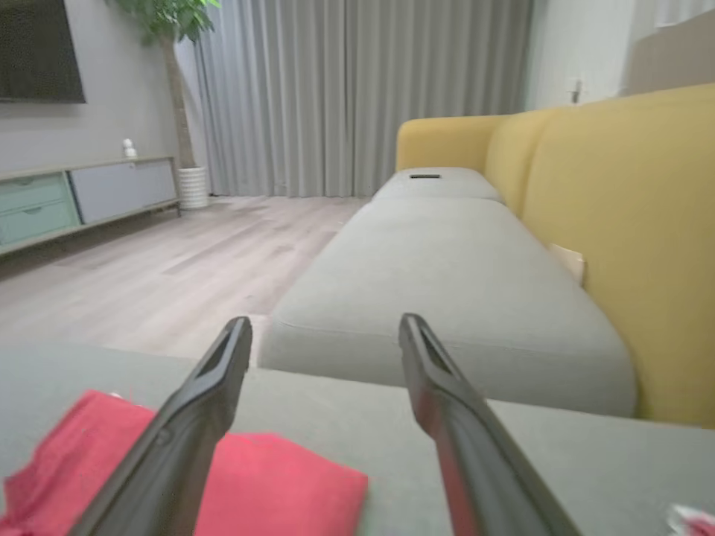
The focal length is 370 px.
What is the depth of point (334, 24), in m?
3.18
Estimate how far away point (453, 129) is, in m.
2.46
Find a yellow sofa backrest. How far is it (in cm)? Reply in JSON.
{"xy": [663, 190], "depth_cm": 51.1}
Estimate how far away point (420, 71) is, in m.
3.15
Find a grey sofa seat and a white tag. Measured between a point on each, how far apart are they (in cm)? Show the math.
Grey sofa seat: pixel (437, 257), depth ~ 74.6 cm
White tag: pixel (570, 259), depth ~ 78.7 cm
Difference across the image ~ 30.3 cm
Depth difference = 78.7 - 74.6 = 4.1 cm
Straight-line distance = sqrt(difference across the image**2 + depth difference**2) = sqrt(30.3**2 + 4.1**2) = 30.6 cm
